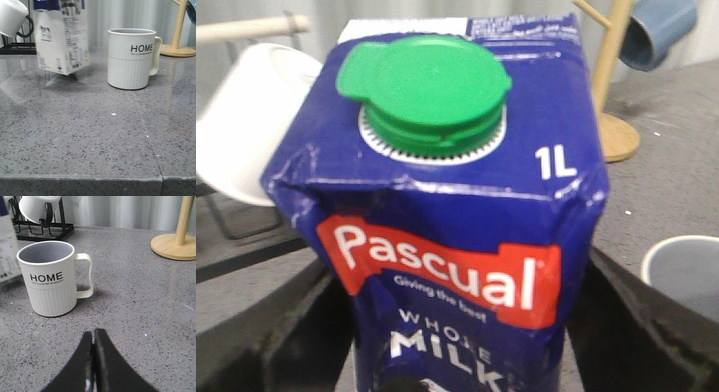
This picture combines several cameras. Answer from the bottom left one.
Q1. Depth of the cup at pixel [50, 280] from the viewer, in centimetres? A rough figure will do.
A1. 30

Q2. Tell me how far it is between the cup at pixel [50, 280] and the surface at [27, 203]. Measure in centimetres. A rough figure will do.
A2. 33

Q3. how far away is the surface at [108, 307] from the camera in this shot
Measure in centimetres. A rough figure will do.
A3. 36

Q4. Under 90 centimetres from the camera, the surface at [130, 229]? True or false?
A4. true

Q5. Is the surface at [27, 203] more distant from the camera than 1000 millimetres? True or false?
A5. false

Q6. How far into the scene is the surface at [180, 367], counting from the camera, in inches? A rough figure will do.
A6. 10

